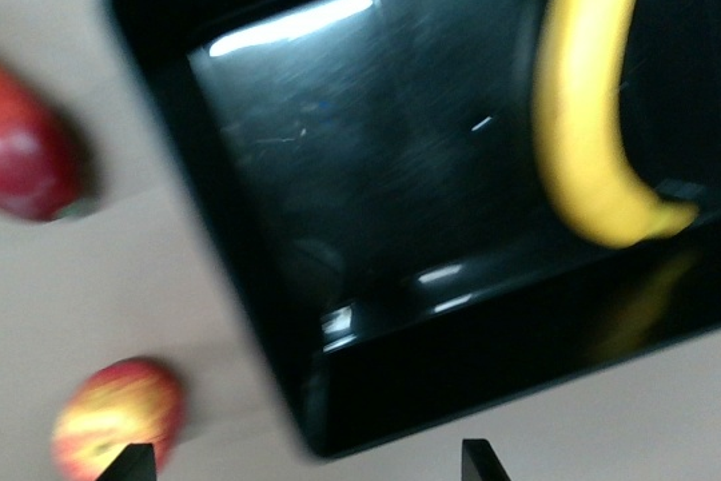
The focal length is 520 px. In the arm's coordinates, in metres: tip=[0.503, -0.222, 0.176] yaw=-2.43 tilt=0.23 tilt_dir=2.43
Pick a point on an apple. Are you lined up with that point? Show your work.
Apple: pixel (131, 401)
Going straight down, the gripper lands at: (318, 266)
Offset right in the image ≈ -0.113 m
Offset up in the image ≈ -0.064 m
Image right, in the arm's axes = (cos(yaw), sin(yaw)) = (cos(-2.43), sin(-2.43)) = (-0.757, -0.653)
Image up, in the arm's axes = (-sin(yaw), cos(yaw)) = (0.653, -0.757)
Move = offset right × image right + offset up × image up = -0.113 × (-0.757, -0.653) + (-0.064) × (0.653, -0.757) = (0.044, 0.122) m
Target = tip + move = (0.503, -0.222) + (0.044, 0.122) = (0.547, -0.100) m
Distance to move = √(0.044² + 0.122²) = 0.130 m
Lined up (within 0.02 m)? 0.130 ≥ 0.02, so no
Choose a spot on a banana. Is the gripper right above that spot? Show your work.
Banana: pixel (597, 194)
Going straight down, the gripper lands at: (318, 266)
Offset right in the image ≈ 0.163 m
Offset up in the image ≈ 0.050 m
Image right, in the arm's axes = (cos(yaw), sin(yaw)) = (cos(-2.43), sin(-2.43)) = (-0.757, -0.653)
Image up, in the arm's axes = (-sin(yaw), cos(yaw)) = (0.653, -0.757)
Move = offset right × image right + offset up × image up = 0.163 × (-0.757, -0.653) + 0.050 × (0.653, -0.757) = (-0.091, -0.144) m
Target = tip + move = (0.503, -0.222) + (-0.091, -0.144) = (0.412, -0.366) m
Distance to move = √((-0.091)² + (-0.144)²) = 0.170 m
Lined up (within 0.02 m)? 0.170 ≥ 0.02, so no
